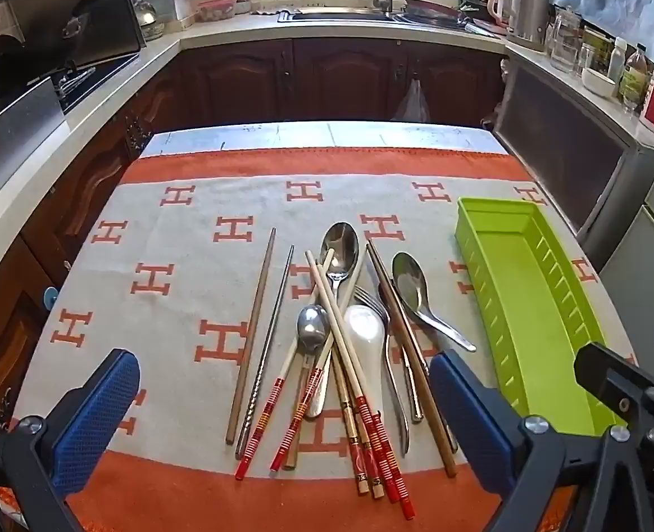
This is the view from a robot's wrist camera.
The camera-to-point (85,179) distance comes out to 0.468 m.
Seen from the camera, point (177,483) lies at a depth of 0.209 m.
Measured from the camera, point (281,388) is 0.272 m away.
